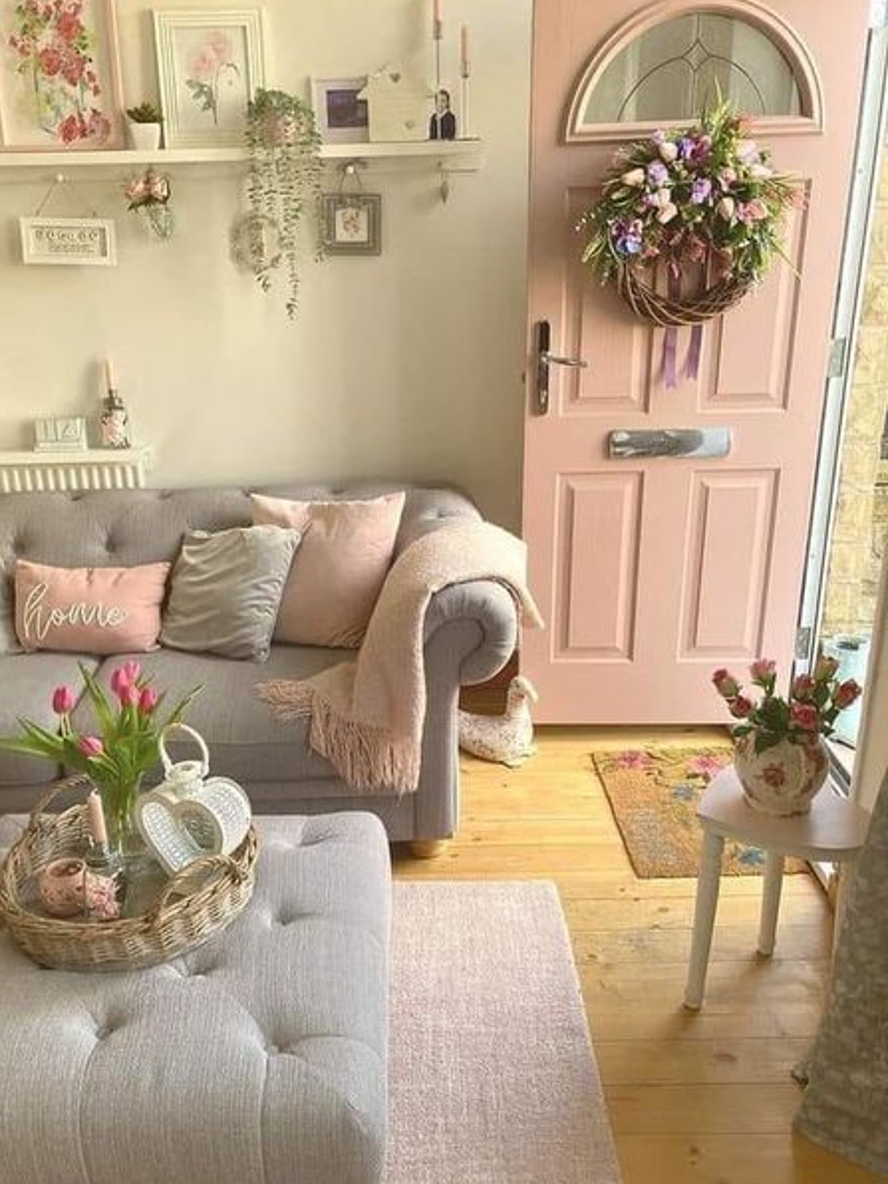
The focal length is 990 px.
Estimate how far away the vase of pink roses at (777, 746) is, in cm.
174.9
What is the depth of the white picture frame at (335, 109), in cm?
292.0
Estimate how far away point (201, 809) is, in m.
1.663
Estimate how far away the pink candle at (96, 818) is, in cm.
163.3
